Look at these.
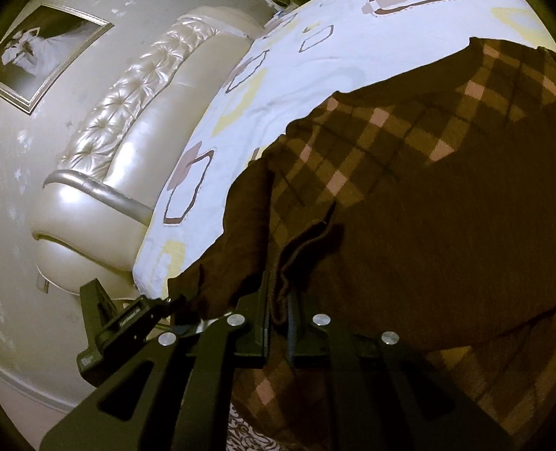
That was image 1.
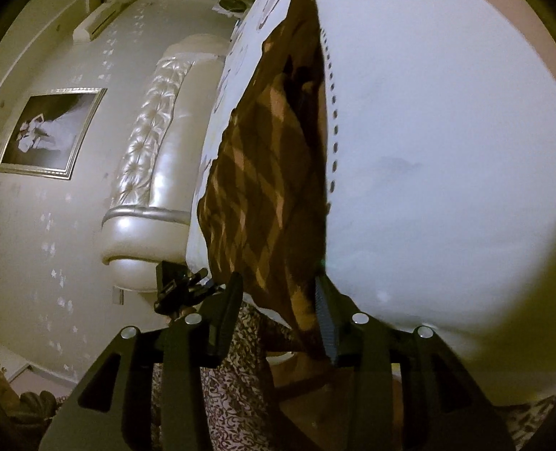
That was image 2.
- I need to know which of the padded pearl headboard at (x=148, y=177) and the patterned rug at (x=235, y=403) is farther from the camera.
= padded pearl headboard
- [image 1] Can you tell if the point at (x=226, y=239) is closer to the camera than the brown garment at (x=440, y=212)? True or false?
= False
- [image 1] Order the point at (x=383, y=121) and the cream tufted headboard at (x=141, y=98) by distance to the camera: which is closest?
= point at (x=383, y=121)
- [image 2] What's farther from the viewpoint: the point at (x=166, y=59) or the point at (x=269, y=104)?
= point at (x=166, y=59)
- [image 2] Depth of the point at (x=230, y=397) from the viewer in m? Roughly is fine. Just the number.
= 0.29
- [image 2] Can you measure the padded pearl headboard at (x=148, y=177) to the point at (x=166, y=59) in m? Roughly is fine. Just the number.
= 1.04
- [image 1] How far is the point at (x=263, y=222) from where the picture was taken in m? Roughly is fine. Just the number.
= 0.22
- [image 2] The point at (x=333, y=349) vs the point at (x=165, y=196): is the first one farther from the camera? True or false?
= False
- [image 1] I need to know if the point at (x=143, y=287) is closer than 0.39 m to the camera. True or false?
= False
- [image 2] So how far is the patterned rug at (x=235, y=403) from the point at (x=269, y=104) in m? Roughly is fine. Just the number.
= 0.42
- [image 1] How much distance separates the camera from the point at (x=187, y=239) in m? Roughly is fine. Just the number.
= 0.40
